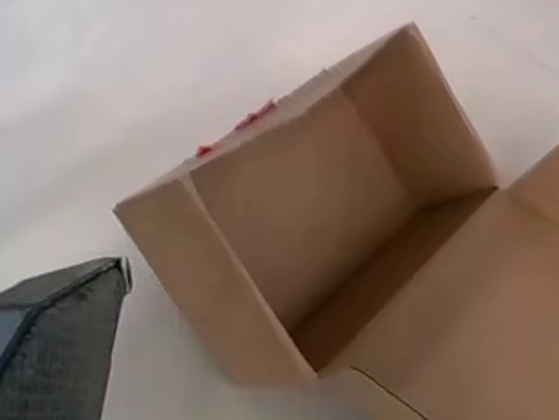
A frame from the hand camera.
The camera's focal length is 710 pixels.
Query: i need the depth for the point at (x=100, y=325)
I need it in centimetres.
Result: 9.6
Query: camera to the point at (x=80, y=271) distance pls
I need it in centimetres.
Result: 10.1
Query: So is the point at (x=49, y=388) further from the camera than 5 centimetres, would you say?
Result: Yes
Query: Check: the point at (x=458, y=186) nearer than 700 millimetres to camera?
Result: Yes
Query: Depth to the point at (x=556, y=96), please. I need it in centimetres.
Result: 45.3
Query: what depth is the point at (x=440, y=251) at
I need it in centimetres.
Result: 27.6
